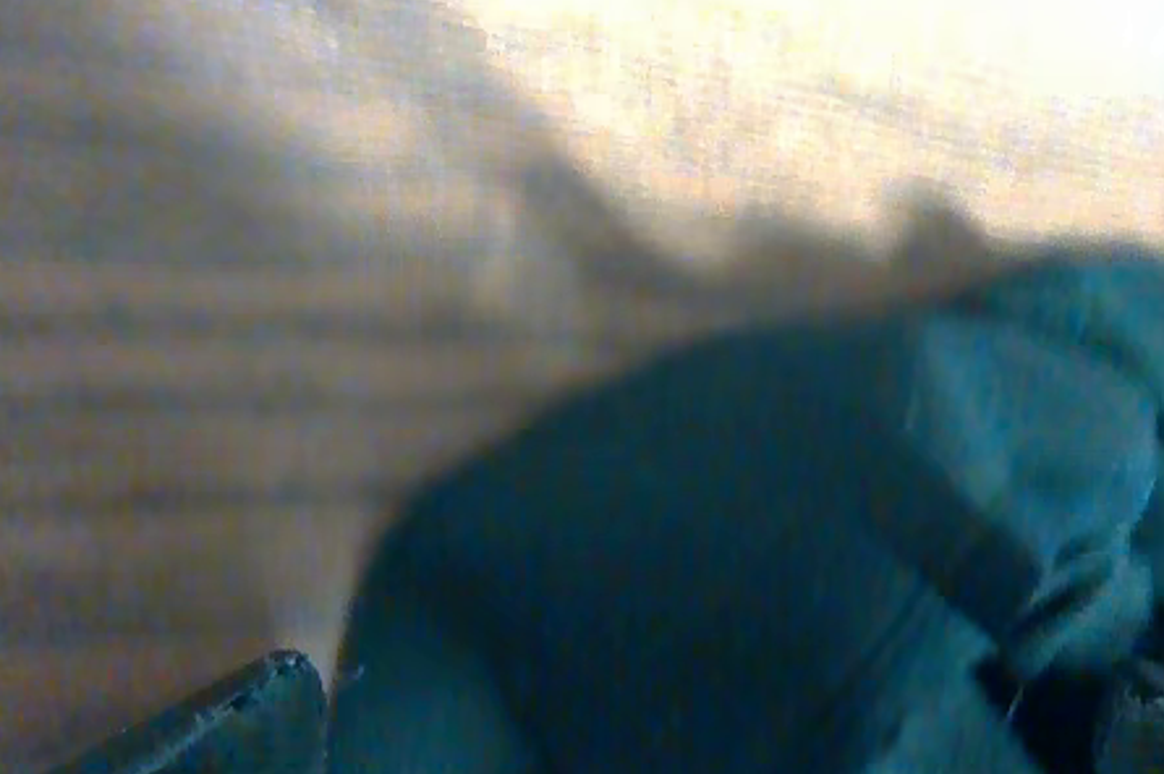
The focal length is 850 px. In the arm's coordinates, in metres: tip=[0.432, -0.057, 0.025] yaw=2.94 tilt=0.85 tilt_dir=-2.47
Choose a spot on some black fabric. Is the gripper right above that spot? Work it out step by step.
Black fabric: pixel (1115, 461)
Where the gripper would land: (611, 676)
Offset right in the image ≈ 0.083 m
Offset up in the image ≈ 0.030 m
Image right, in the arm's axes = (cos(yaw), sin(yaw)) = (cos(2.94), sin(2.94)) = (-0.980, 0.200)
Image up, in the arm's axes = (-sin(yaw), cos(yaw)) = (-0.200, -0.980)
Move = offset right × image right + offset up × image up = 0.083 × (-0.980, 0.200) + 0.030 × (-0.200, -0.980) = (-0.087, -0.013) m
Target = tip + move = (0.432, -0.057) + (-0.087, -0.013) = (0.345, -0.070) m
Length of the move = √((-0.087)² + (-0.013)²) = 0.088 m
Lined up (within 0.02 m)? 0.088 ≥ 0.02, so no
